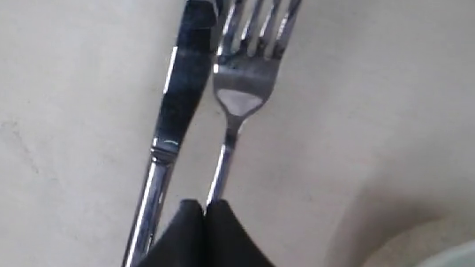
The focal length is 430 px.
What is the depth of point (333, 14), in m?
0.17
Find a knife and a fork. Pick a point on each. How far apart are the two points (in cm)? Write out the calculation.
Knife: at (207, 0), depth ~ 16.7 cm
Fork: at (246, 68), depth ~ 17.3 cm
Difference across the image ~ 3.0 cm
Depth difference = 17.3 - 16.7 = 0.6 cm
Total distance = sqrt(difference across the image**2 + depth difference**2) = sqrt(3.0**2 + 0.6**2) = 3.1 cm
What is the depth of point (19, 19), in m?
0.17
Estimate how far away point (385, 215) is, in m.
0.19
